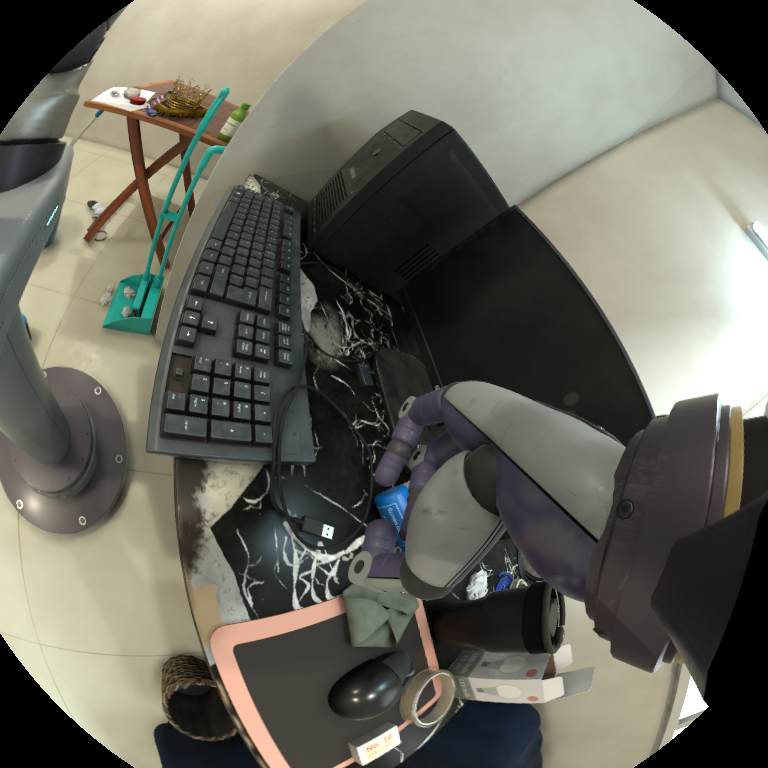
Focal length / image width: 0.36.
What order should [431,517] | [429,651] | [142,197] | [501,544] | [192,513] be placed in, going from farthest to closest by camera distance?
[142,197] → [501,544] → [429,651] → [192,513] → [431,517]

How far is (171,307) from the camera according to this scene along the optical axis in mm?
729

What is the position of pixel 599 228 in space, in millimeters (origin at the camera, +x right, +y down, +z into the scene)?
(576, -416, 494)

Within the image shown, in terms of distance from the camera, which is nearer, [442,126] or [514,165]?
[442,126]

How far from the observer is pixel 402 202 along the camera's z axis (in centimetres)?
38.5

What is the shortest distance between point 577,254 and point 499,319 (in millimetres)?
455

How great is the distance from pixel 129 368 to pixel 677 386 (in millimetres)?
1606

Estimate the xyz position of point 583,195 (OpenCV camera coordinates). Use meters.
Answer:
(0.584, -0.552, 0.523)

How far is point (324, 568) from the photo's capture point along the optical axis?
0.21m

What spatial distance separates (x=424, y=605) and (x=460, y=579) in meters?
0.28

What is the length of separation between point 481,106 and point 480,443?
0.78 metres

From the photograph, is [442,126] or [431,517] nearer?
[431,517]

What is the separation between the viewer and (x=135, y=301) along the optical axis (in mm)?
724

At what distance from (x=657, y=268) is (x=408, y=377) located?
0.67 m

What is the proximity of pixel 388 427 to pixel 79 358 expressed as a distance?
3.690 feet

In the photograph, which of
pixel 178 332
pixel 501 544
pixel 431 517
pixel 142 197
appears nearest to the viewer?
pixel 431 517

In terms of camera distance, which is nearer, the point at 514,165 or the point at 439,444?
the point at 439,444

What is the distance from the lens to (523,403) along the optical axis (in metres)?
0.08

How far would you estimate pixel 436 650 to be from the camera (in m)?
0.23

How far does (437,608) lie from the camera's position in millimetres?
276

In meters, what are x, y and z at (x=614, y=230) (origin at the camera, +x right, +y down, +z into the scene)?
(0.605, -0.403, 0.463)

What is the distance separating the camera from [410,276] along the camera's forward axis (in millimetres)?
540

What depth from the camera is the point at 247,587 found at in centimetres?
15.8
